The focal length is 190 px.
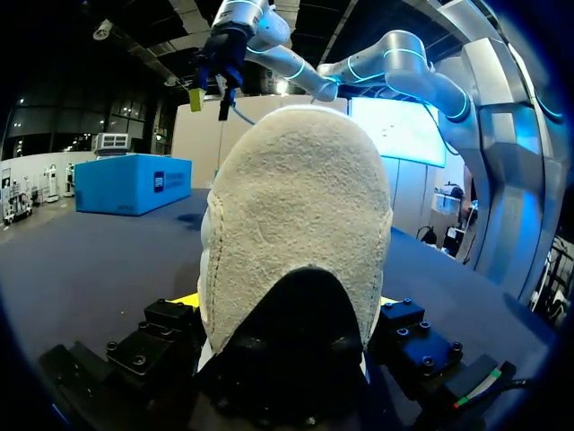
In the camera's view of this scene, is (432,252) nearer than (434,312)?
No

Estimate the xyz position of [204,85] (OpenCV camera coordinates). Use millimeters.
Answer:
(-129, -212, 225)

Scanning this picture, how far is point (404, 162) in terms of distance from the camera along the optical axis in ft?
6.817

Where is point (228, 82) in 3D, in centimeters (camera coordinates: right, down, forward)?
(-11.4, -27.3, 29.1)

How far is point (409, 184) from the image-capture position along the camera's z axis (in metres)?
2.121

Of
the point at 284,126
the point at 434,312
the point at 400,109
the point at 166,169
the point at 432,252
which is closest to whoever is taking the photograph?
the point at 284,126

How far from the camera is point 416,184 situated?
6.831 feet

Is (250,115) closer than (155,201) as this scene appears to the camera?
No

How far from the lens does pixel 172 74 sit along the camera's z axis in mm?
3221

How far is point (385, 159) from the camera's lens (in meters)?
2.076

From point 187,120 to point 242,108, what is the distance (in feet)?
2.740

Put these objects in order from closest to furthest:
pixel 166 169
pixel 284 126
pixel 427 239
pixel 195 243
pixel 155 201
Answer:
1. pixel 284 126
2. pixel 195 243
3. pixel 155 201
4. pixel 166 169
5. pixel 427 239

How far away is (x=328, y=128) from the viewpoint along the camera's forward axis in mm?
57

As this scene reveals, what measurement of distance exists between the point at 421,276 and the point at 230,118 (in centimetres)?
250.7

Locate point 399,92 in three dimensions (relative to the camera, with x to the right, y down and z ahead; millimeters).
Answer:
(300, -336, 347)

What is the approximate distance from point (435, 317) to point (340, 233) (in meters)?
0.162

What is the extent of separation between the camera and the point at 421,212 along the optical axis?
214.5 cm

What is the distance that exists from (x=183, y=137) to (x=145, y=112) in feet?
12.057

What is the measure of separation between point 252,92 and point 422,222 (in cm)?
497.0

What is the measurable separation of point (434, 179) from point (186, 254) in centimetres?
323.9

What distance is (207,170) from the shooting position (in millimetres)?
2287

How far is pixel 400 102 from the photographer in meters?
1.419

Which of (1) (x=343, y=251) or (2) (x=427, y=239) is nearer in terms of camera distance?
(1) (x=343, y=251)
